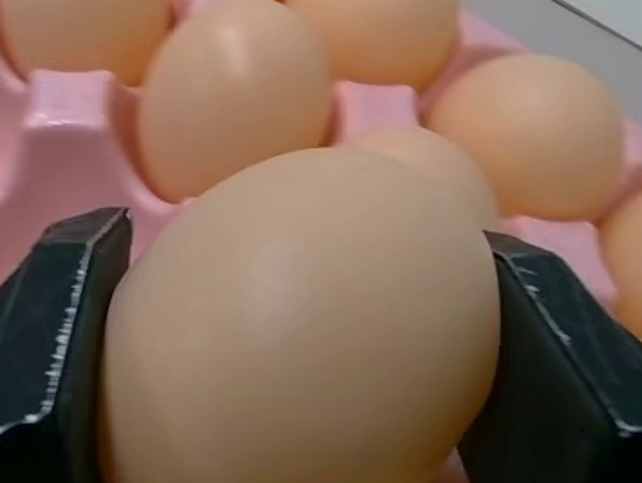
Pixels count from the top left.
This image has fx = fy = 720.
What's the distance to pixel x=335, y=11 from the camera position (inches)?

6.3 inches

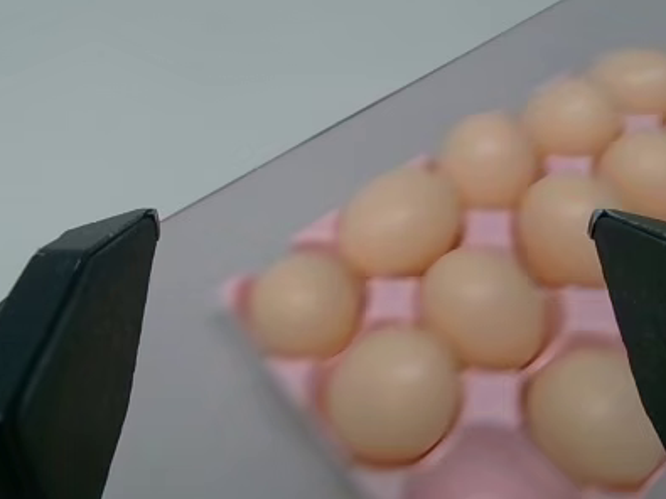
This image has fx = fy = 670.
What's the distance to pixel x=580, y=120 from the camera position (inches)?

10.2 inches

